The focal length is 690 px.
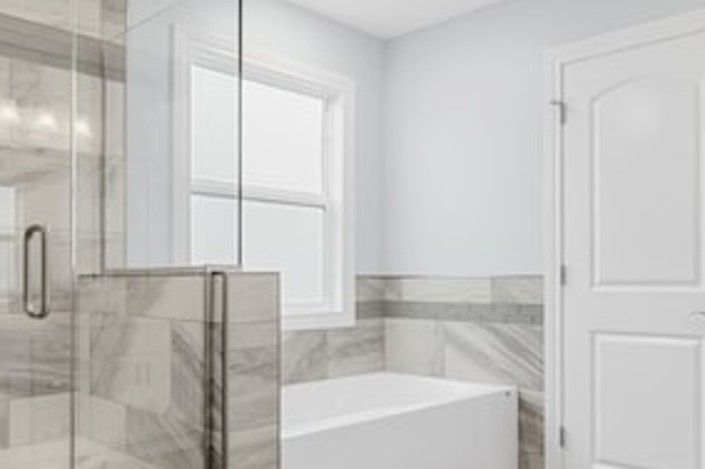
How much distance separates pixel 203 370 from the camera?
2128 mm

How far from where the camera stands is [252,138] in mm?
3438

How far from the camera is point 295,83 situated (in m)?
3.54

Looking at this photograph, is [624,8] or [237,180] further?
[624,8]

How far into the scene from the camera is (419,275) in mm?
3641

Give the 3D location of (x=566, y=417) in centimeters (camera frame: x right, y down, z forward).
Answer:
(97, 82, 296)

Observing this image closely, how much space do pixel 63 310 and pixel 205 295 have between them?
764 mm

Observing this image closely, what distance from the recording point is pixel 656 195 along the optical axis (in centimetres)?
271

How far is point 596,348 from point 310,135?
5.93ft

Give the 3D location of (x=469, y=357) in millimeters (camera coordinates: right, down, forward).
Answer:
(598, 620, 3371)

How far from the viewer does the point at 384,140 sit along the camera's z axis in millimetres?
3899

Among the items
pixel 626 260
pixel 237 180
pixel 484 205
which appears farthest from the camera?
pixel 484 205

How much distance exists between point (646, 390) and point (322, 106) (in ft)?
7.10

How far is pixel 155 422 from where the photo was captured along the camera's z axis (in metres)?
2.14

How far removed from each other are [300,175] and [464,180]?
850 millimetres

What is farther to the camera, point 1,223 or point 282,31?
point 282,31

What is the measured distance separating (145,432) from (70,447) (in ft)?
1.00

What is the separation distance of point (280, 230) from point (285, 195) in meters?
0.18

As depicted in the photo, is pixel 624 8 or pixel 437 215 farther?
pixel 437 215

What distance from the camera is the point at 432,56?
3.67 m

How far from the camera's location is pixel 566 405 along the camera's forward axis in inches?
117

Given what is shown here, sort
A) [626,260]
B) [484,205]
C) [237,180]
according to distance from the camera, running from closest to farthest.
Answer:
1. [237,180]
2. [626,260]
3. [484,205]

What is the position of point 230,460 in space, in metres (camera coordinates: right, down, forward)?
(-0.35, 0.67, 2.07)
